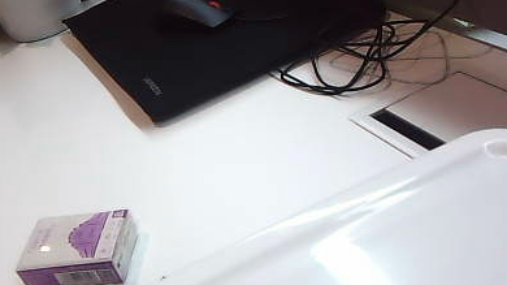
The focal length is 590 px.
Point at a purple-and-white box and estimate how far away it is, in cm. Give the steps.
Pixel: (72, 251)
Edges: (22, 254), (133, 245)
Size in pixels = √((133 − 22)² + (254 − 245)²) = 111 px
Physical size ≈ 8.0 cm
Distance = focal length × physical size / size in pixels = 590 × 8.0 / 111 = 42.5 cm
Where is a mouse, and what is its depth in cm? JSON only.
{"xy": [185, 4], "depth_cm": 70.5}
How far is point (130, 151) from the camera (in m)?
0.562
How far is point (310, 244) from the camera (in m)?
0.181
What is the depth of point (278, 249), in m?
0.182
